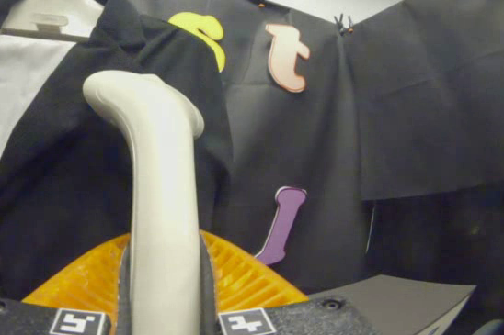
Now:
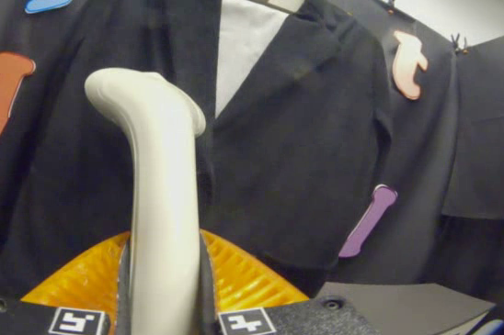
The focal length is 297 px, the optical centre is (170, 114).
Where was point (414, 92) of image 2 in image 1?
[298, 83]
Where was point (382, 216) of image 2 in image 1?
[296, 216]
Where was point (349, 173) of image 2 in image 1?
hidden
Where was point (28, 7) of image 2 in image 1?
out of view
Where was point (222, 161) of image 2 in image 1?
[5, 236]
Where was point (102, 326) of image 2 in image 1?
on the gripper
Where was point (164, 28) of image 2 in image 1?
out of view
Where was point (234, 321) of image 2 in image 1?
on the gripper
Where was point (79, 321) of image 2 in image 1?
on the gripper
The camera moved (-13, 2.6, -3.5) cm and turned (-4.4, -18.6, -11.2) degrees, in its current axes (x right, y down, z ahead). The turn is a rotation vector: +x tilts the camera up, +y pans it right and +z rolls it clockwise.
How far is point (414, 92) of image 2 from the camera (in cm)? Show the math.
In image 1: (298, 83)
Lens distortion: too large to triangulate
Depth by eye: about 74.6 cm
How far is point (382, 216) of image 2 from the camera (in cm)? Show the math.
In image 1: (296, 216)
Lens distortion: too large to triangulate
Depth by eye: about 73.7 cm
